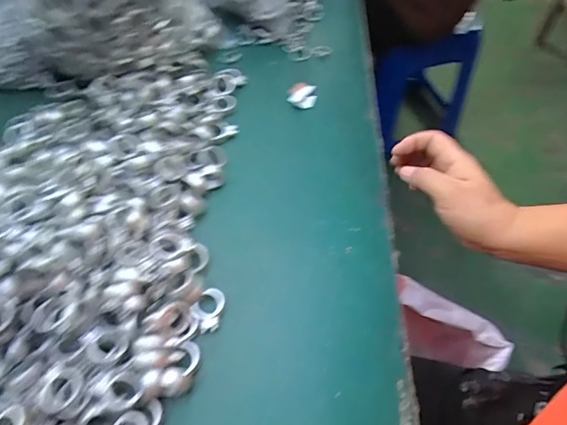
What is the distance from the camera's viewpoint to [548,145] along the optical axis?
127.2cm

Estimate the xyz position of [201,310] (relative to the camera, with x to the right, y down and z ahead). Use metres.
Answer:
(-0.068, 0.081, 0.342)

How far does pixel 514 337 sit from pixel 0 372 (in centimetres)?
104.4

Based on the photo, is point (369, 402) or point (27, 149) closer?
point (369, 402)

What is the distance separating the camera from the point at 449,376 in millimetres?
432

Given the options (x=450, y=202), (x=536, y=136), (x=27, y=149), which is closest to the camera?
(x=450, y=202)

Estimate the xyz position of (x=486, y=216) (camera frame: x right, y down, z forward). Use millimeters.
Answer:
(171, 3, 347)

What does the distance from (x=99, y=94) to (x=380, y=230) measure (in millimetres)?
338

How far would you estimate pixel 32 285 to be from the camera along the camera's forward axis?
0.33 m

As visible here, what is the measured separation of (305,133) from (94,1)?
245mm

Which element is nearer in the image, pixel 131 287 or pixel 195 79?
pixel 131 287

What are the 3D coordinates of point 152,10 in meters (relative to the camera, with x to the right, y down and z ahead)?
(-0.138, -0.214, 0.436)

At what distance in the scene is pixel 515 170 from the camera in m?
1.33

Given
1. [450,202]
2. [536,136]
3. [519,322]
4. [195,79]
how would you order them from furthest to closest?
1. [536,136]
2. [519,322]
3. [195,79]
4. [450,202]

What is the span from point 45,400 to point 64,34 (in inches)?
13.31

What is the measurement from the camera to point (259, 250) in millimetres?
388

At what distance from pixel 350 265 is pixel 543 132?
1.19m

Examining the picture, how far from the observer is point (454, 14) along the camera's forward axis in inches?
36.90

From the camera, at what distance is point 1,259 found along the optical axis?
0.33m

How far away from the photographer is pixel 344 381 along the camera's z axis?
0.32 meters

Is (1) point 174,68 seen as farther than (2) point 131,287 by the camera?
Yes

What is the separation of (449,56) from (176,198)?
89.1 centimetres

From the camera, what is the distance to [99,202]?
380mm
